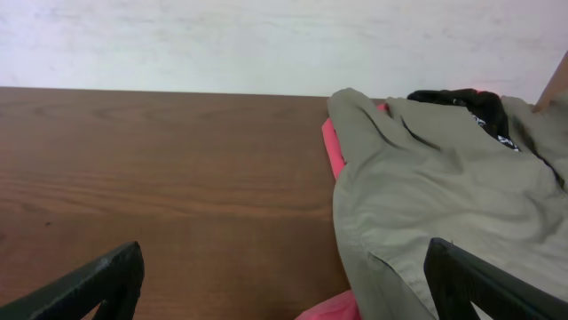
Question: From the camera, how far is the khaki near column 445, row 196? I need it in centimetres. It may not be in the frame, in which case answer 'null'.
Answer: 31.9cm, roughly.

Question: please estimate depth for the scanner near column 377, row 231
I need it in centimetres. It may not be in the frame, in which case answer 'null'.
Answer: null

